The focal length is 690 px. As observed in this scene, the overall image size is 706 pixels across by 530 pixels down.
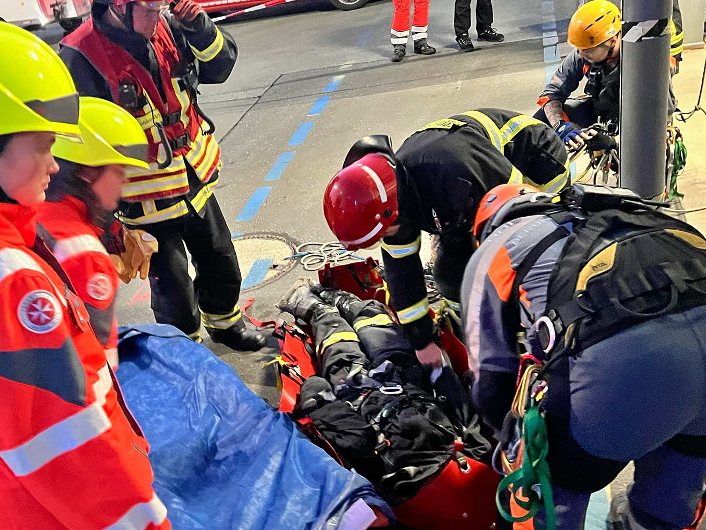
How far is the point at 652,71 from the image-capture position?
126 inches

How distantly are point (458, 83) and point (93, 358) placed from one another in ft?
21.2

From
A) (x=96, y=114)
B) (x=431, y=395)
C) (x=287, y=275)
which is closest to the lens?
(x=96, y=114)

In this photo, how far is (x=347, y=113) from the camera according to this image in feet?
23.9

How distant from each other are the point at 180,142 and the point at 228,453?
61.5 inches

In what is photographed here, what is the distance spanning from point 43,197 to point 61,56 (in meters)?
1.93

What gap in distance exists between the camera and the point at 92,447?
1.43 metres

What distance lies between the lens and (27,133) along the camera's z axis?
1379 mm

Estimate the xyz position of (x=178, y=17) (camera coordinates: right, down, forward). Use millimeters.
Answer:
(-838, -1186, 3283)

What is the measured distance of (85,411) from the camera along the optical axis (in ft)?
4.66

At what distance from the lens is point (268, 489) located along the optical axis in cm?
222

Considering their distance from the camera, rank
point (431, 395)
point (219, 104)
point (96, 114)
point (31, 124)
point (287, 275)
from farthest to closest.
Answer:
1. point (219, 104)
2. point (287, 275)
3. point (431, 395)
4. point (96, 114)
5. point (31, 124)

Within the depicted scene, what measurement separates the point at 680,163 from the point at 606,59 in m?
0.83

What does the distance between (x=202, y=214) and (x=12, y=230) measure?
2.02m

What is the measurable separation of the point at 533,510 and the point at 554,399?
31 cm

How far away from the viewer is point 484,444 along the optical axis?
2475mm

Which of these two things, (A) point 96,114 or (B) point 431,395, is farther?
(B) point 431,395

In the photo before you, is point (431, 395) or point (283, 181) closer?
point (431, 395)

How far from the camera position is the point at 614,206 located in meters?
1.79

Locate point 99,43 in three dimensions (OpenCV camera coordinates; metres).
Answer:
(-1.12, -0.98, 3.00)

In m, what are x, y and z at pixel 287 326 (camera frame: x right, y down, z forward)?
(-0.33, 0.31, 3.43)

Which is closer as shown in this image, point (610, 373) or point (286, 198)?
point (610, 373)

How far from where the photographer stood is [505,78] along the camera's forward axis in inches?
288
